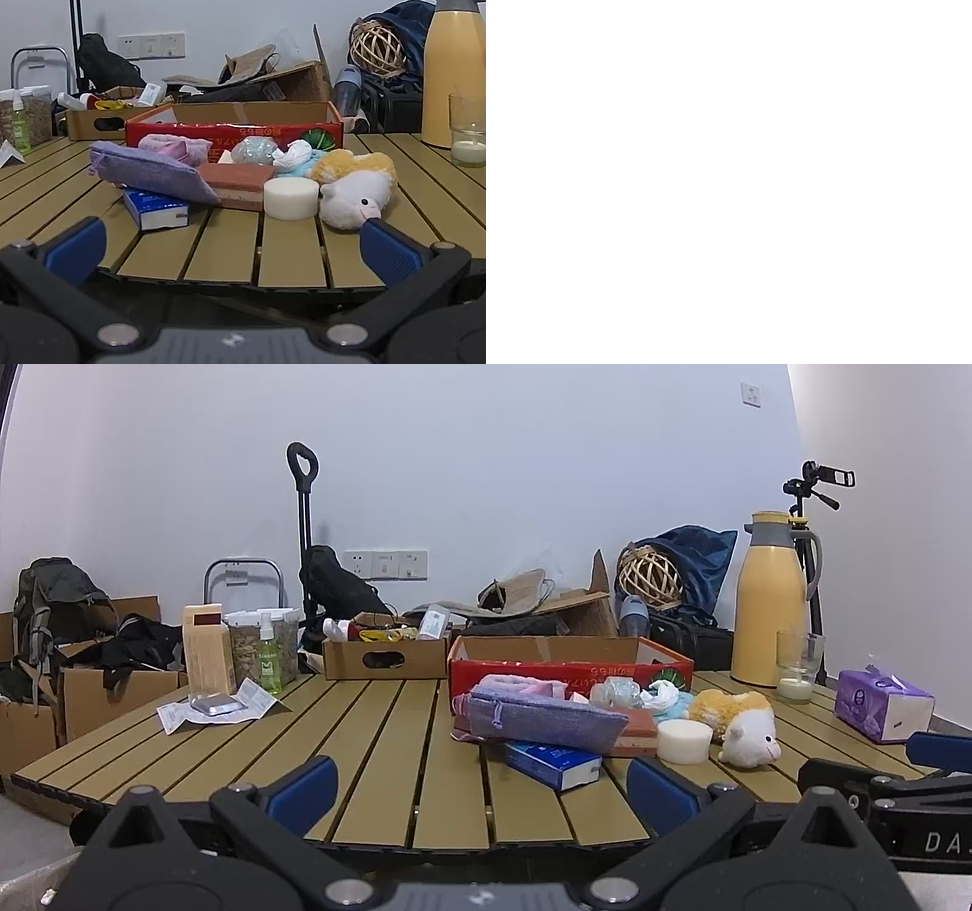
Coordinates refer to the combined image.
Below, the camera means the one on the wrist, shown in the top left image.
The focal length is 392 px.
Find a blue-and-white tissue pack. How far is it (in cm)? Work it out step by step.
Location: (155, 210)
Edge pixels: (150, 231), (158, 194)
Apparent size = √((158 − 150)² + (231 − 194)²) = 38 px
True size ≈ 3.9 cm
Depth = focal length × true size ÷ apparent size = 392 × 3.9 ÷ 38 = 40.2 cm
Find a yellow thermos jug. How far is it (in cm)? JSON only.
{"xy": [459, 64], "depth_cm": 58.7}
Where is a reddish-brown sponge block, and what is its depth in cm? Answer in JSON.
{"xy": [242, 178], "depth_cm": 44.8}
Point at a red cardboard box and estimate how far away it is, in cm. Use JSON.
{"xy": [233, 130], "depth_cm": 55.4}
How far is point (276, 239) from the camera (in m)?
0.358
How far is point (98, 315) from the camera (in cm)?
6.0
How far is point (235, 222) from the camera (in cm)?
40.1
